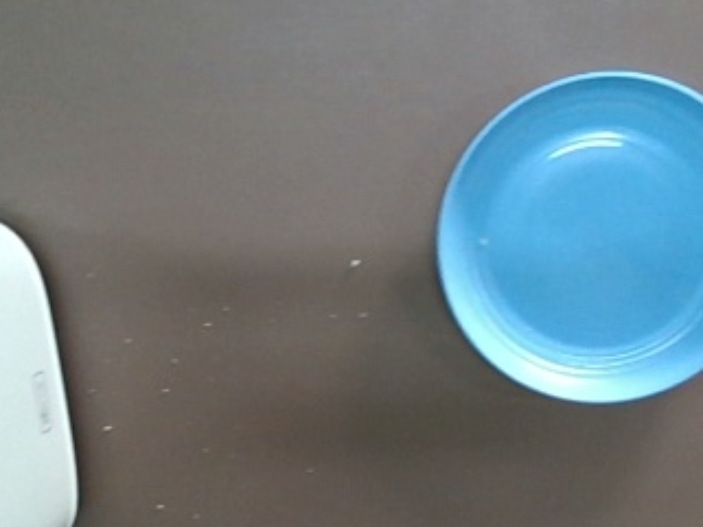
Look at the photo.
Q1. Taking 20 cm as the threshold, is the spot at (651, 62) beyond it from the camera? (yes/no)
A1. Yes.

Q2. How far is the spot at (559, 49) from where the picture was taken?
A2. Around 50.3 cm.

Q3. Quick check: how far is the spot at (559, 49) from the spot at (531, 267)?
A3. About 13.1 cm, straight-line.

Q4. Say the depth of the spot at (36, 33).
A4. It's roughly 52.5 cm from the lens.

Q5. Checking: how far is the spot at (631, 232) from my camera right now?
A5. 51.1 cm, roughly.

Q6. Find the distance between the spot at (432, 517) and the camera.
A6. About 56.0 cm.

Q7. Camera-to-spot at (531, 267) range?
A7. Estimated at 51.9 cm.

